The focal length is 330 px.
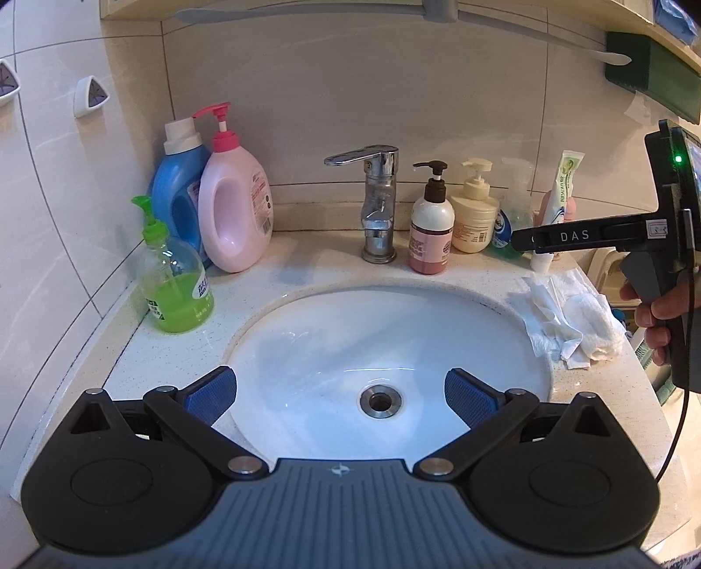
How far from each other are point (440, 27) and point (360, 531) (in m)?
0.53

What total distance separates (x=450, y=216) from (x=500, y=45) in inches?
11.38

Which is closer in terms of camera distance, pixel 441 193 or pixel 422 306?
pixel 441 193

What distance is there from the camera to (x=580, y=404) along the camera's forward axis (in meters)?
0.07

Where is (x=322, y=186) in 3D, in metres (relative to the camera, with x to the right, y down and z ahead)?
(-0.033, -0.171, 0.511)

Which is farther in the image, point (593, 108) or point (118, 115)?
point (593, 108)

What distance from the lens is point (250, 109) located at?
1.422ft

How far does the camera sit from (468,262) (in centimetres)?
46.4

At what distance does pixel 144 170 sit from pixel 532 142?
0.60 m

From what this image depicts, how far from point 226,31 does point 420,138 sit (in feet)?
1.14

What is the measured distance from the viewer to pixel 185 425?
7.2 cm

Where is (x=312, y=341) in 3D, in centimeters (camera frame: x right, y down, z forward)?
(-4.3, 7.0, 45.9)

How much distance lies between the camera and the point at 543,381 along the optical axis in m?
0.30

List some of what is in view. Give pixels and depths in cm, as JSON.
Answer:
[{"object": "white oval sink basin", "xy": [333, 333], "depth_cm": 46.8}, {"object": "chrome faucet", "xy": [375, 206], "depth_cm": 35.0}, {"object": "metal drain", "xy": [380, 401], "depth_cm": 47.8}, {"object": "crumpled white paper towel", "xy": [570, 322], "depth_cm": 32.7}, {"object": "green soap bottle", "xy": [175, 285], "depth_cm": 33.9}]

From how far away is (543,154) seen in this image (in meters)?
0.43

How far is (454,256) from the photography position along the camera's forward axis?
1.561 feet

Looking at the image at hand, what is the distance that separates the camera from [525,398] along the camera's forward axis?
0.08 metres

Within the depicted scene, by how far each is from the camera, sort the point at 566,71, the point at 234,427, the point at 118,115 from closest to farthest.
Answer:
the point at 234,427
the point at 118,115
the point at 566,71
